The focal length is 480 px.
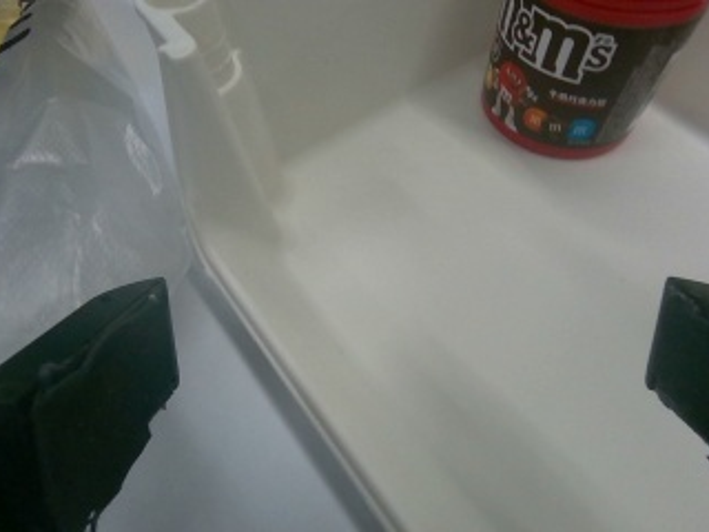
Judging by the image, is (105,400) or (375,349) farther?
(375,349)

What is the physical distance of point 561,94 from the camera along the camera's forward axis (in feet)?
0.546

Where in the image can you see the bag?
[14,187]

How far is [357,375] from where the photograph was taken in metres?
0.148

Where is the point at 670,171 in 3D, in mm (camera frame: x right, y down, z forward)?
(125, -37, 186)

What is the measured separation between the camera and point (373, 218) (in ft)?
0.587

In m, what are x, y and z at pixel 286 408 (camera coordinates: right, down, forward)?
(-0.020, 0.043, 0.146)

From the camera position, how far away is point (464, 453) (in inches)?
5.42

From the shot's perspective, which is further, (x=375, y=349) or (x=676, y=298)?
(x=375, y=349)

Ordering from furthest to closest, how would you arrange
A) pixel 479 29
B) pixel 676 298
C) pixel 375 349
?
pixel 479 29 > pixel 375 349 > pixel 676 298

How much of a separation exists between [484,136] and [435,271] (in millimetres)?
68

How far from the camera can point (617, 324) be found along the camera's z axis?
155mm

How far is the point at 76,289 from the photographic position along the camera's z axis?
10.6 centimetres

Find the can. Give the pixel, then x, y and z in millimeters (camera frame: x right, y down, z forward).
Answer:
(590, 76), at (79, -63, 157)

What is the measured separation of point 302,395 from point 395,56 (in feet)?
0.446

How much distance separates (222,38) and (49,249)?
7.1 centimetres

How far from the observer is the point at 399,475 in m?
0.134

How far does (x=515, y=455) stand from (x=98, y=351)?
0.116 m

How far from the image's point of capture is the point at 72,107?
129 millimetres
